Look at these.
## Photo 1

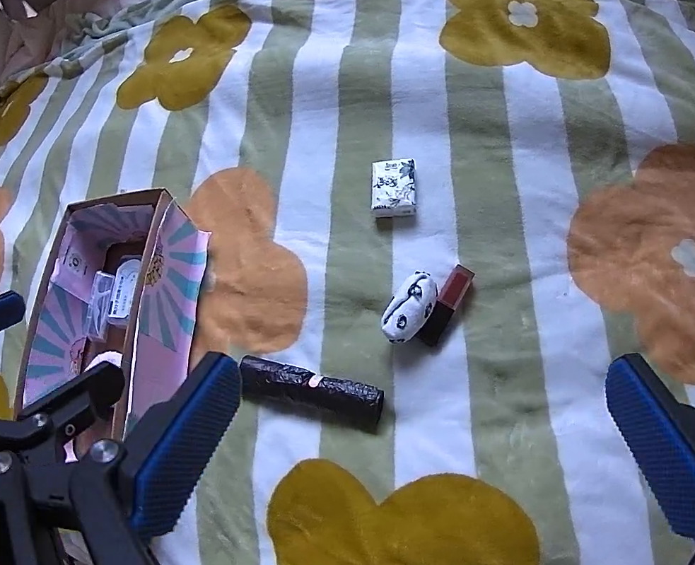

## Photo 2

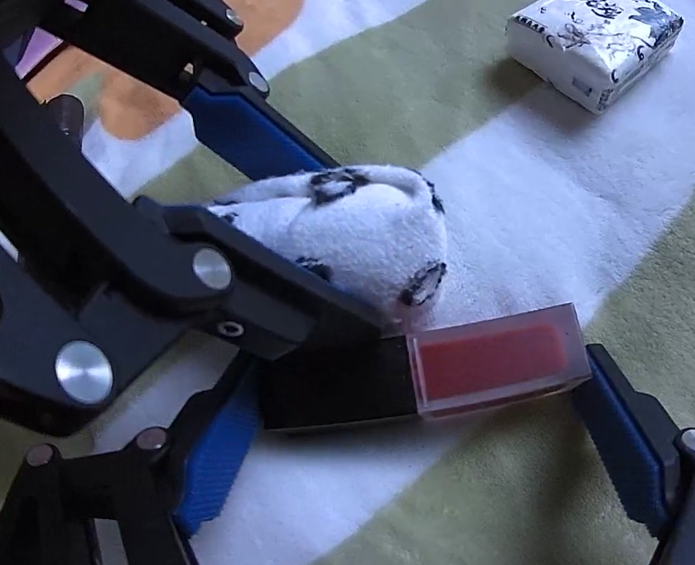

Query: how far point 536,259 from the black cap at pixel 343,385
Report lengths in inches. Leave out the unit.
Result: 2.5
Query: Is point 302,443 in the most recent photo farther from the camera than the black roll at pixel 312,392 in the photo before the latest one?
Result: No.
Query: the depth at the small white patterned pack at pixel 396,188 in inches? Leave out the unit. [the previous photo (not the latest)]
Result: 18.1
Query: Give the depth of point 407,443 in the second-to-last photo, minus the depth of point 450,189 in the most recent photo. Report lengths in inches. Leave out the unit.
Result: 9.9
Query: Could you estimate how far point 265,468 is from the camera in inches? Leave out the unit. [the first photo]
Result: 15.5
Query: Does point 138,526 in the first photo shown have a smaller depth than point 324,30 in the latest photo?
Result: Yes.
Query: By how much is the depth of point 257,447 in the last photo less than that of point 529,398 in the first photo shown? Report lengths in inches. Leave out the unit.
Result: 10.1
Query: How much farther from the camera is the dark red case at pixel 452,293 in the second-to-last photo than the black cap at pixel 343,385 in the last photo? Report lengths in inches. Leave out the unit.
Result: 12.2
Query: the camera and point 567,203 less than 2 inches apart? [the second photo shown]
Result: No.
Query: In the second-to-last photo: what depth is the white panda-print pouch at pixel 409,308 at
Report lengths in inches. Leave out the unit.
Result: 15.4
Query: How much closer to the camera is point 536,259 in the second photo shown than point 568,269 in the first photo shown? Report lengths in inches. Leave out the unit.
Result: 11.5
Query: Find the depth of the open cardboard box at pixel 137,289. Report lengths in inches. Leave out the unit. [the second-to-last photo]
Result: 15.2
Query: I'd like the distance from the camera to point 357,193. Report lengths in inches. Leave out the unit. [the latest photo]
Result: 3.5
